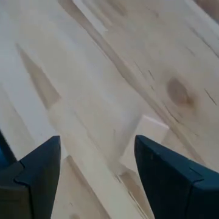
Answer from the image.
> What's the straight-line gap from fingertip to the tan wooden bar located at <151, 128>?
11.4cm
